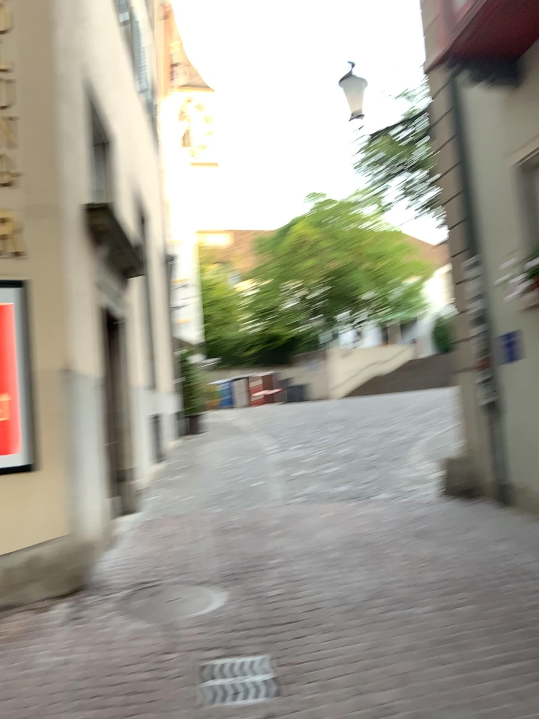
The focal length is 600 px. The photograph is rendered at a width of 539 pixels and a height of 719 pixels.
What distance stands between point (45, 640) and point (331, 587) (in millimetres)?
1907

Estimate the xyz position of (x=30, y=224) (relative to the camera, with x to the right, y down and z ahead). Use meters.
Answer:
(-1.90, -1.05, 4.78)

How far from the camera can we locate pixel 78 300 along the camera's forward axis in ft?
15.8

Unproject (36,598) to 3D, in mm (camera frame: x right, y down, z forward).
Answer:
(-1680, 1727, 4324)

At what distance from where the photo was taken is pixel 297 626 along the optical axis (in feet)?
12.2

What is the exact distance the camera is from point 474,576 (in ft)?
13.8

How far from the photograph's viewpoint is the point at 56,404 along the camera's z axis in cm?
472

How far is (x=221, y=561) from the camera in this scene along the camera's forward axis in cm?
495

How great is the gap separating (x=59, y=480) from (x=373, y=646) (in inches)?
106

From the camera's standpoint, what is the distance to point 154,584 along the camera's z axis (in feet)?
14.9

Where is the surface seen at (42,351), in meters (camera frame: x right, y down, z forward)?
(-1.78, -0.05, 4.71)

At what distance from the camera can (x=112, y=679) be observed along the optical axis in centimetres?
319

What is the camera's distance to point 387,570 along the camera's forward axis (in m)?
4.48

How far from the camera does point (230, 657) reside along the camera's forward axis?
3.41 metres
